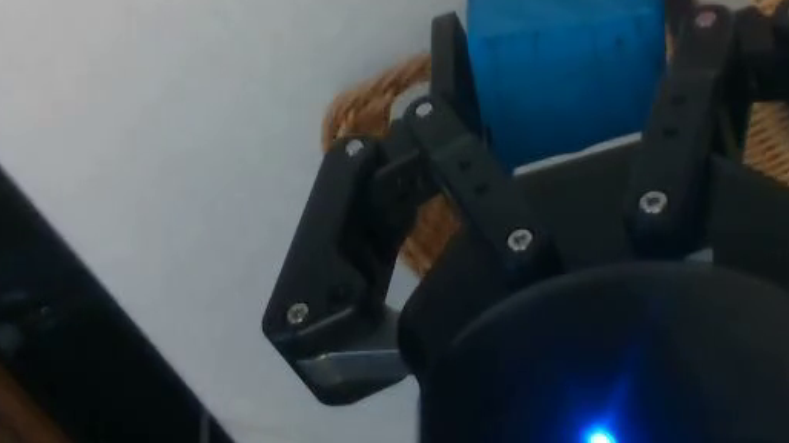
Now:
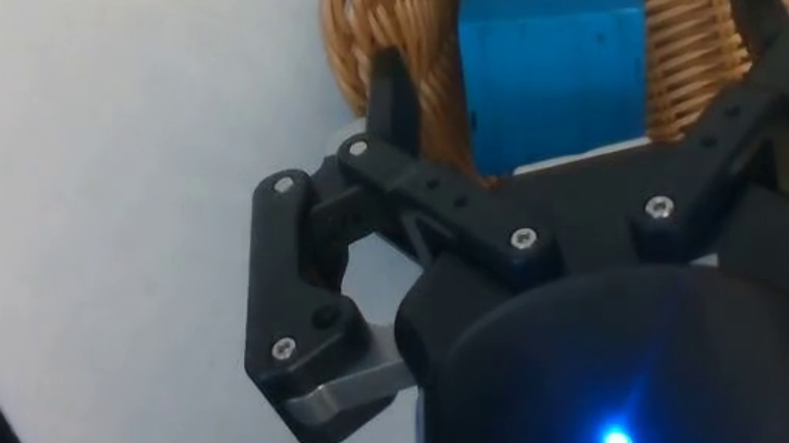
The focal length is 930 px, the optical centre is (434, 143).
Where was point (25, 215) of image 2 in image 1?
[190, 268]
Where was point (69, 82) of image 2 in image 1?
[201, 184]
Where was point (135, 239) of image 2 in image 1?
[262, 277]
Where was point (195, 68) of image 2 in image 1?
[276, 167]
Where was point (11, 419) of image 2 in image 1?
[207, 401]
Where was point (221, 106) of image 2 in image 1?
[297, 188]
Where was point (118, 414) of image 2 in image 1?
[276, 393]
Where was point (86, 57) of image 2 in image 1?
[208, 168]
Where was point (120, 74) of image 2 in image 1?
[230, 176]
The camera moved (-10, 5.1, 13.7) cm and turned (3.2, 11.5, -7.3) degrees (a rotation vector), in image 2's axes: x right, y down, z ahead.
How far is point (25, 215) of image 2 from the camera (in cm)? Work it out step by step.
Same point in image 1: (190, 268)
Lens distortion: small
Without the rotation = (190, 268) rotated by (-3.2, -11.5, 7.3) degrees = (-46, 286)
Disparity in x = -46 - 25 = -71 px
Pixels from centre = -46 - 434 = -480 px
Depth = (focal length * move right - pixels from centre * move ahead) / disparity = (930 * (-10) - (-480) * 13.7) / (-71) = (-9300 - (-6576)) / (-71) = -2724 / (-71) = 38.4 cm
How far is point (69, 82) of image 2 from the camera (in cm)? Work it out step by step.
Same point in image 1: (201, 184)
Lens distortion: small
Without the rotation = (201, 184) rotated by (-3.2, -11.5, 7.3) degrees = (-19, 196)
Disparity in y = 196 - 82 = 114 px
Pixels from centre = 196 - 143 = 53 px
Depth = (focal length * move down - pixels from centre * move ahead) / disparity = (930 * 5.1 - 53 * 13.7) / 114 = (4743 - 726.1) / 114 = 4016.9 / 114 = 35.2 cm
